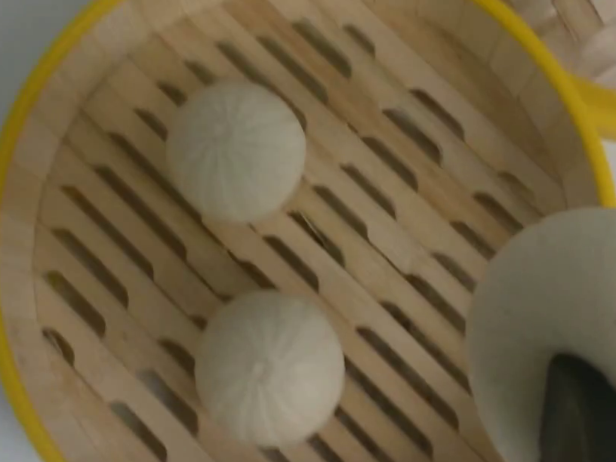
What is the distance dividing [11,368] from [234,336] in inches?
3.01

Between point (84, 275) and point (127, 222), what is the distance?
25 millimetres

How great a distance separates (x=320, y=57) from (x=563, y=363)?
20.2 centimetres

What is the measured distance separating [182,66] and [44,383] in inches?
5.09

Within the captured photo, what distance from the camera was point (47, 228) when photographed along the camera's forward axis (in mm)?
265

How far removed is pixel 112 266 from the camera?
262 mm

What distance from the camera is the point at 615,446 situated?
85 mm

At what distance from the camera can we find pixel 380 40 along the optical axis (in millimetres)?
277

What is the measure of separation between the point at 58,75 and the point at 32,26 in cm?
10.1

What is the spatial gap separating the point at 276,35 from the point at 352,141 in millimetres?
55

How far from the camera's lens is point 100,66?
0.854 ft

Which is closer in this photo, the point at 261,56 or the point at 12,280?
the point at 12,280

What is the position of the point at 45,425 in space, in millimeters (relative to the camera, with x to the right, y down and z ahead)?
(-89, 66, 236)

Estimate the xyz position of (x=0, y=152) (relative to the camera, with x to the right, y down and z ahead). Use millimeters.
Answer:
(-107, -27, 244)

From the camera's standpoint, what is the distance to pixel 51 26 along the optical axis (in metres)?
0.333

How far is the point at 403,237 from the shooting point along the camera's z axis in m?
0.262

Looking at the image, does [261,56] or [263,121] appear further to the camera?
[261,56]

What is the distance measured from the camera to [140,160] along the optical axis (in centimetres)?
26.9

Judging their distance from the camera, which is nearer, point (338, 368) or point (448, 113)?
point (338, 368)

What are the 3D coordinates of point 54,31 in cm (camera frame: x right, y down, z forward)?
(-12.0, -9.5, 33.2)

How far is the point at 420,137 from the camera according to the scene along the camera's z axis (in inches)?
10.69
